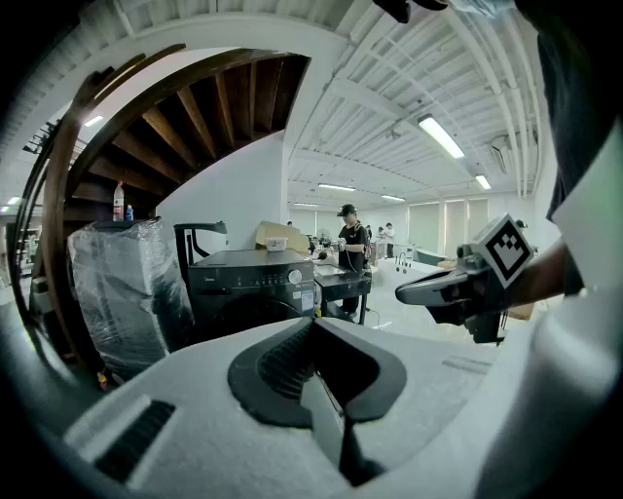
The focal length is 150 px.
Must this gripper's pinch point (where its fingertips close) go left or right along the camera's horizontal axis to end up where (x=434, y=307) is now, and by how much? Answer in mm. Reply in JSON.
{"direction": "right", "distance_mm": 170}

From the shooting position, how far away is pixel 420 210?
5339 mm

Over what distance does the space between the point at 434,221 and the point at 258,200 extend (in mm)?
6300

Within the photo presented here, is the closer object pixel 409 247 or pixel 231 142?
pixel 231 142

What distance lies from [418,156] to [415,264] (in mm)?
2432

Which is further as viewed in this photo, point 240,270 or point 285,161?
point 285,161

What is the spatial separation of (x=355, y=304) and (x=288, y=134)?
2714 mm

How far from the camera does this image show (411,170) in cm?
318.5

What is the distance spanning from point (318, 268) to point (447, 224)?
227.73 inches

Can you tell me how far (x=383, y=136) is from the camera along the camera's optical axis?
2.079 meters

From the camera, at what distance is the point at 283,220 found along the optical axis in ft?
7.390

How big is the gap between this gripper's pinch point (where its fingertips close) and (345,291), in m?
1.256

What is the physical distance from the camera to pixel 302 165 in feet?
11.398

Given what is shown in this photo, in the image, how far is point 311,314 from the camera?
741 mm

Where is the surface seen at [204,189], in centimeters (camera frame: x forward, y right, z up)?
(159.3, -141.3, 74.4)

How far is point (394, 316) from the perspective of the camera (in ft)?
6.957

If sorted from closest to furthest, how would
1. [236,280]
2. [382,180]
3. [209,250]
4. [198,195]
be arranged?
1. [236,280]
2. [209,250]
3. [198,195]
4. [382,180]

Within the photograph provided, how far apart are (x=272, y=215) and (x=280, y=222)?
161mm

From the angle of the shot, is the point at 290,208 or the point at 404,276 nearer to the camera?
the point at 404,276

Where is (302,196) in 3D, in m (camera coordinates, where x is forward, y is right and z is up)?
(5.624, -0.439, 1.985)

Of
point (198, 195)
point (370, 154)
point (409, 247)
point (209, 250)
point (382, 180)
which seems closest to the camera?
point (209, 250)

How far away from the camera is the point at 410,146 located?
2190 mm

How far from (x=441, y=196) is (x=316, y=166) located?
5.003 meters

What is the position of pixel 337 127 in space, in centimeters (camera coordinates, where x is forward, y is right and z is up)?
(196.4, 38.3, 191.6)

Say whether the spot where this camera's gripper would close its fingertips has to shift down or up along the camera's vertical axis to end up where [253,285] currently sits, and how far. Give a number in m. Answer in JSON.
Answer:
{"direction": "down", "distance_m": 0.120}

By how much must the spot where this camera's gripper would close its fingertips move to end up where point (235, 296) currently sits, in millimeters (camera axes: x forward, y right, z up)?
(492, -363, -175)

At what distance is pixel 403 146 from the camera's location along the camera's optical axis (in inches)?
88.37
